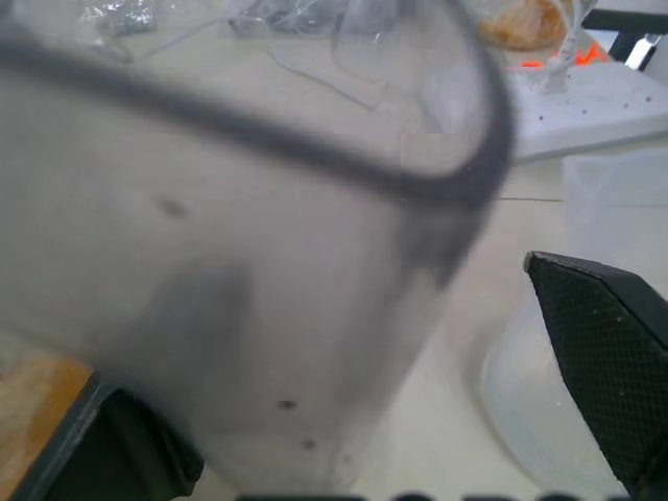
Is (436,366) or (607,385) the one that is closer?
(607,385)

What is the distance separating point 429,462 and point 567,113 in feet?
0.921

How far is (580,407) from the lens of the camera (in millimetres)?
76

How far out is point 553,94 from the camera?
1.082 feet

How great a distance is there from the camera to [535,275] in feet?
0.304

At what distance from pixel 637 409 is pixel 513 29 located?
0.468 metres

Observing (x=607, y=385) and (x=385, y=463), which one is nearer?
(x=607, y=385)

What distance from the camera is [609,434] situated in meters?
0.068

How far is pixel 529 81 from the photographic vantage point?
1.101ft

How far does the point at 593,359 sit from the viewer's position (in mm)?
72

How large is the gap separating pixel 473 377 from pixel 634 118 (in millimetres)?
278

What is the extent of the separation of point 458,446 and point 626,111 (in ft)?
1.022

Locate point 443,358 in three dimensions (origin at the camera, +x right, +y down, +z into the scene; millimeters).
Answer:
(51, 50, 189)

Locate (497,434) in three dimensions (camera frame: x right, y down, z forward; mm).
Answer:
(68, 76, 168)

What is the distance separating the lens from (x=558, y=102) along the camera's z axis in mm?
322

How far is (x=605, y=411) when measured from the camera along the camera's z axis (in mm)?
69

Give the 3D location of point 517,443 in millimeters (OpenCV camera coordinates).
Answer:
(76, 79, 166)

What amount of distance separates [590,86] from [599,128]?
6.1cm

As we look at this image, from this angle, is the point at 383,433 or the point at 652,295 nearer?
the point at 652,295

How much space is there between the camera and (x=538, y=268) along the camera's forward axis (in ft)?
0.301
